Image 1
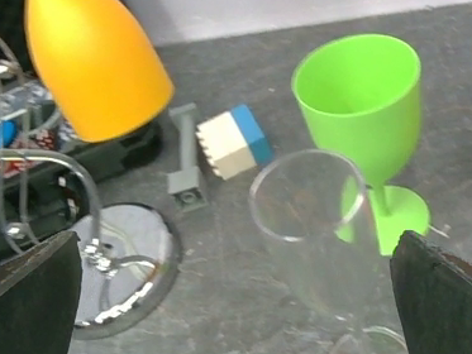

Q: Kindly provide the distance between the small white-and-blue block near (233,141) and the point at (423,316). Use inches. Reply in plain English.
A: Measured in 3D, the distance from the small white-and-blue block near (233,141) to the point at (423,316) is 17.7 inches.
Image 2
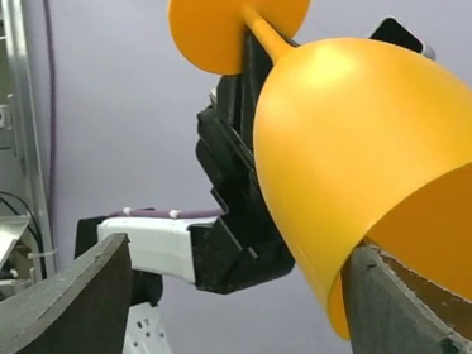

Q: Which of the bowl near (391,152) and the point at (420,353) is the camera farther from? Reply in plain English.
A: Comparing the point at (420,353) and the bowl near (391,152), the more distant object is the bowl near (391,152).
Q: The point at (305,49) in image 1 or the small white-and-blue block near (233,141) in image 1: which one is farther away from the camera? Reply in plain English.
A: Given the point at (305,49) in image 1 and the small white-and-blue block near (233,141) in image 1, the farther one from the lens is the point at (305,49) in image 1.
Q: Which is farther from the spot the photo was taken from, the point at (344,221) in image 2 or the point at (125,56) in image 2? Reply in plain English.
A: Of the pair the point at (344,221) in image 2 and the point at (125,56) in image 2, the one farther out is the point at (125,56) in image 2.
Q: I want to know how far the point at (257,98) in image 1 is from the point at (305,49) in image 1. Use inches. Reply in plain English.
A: The distance of the point at (257,98) in image 1 from the point at (305,49) in image 1 is about 3.7 inches.
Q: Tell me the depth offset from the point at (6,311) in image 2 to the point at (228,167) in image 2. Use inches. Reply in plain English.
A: Relative to the point at (6,311) in image 2, the point at (228,167) in image 2 is further back by 13.9 inches.
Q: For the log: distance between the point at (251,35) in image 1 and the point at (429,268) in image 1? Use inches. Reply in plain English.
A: The real-world distance between the point at (251,35) in image 1 and the point at (429,268) in image 1 is approximately 25.9 inches.
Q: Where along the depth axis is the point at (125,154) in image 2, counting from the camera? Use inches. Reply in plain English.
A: The z-distance from the camera to the point at (125,154) in image 2 is 34.2 inches.
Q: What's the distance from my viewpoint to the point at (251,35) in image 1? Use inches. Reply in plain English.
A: As far as I can tell, the point at (251,35) in image 1 is 29.2 inches from the camera.
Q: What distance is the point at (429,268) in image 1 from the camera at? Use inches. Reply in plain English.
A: The point at (429,268) in image 1 sits 4.7 inches from the camera.
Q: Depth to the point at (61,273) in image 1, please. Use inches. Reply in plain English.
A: The camera is separated from the point at (61,273) in image 1 by 5.1 inches.
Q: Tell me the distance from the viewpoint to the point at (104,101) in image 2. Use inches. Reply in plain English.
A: The estimated depth of the point at (104,101) in image 2 from the camera is 34.1 inches.
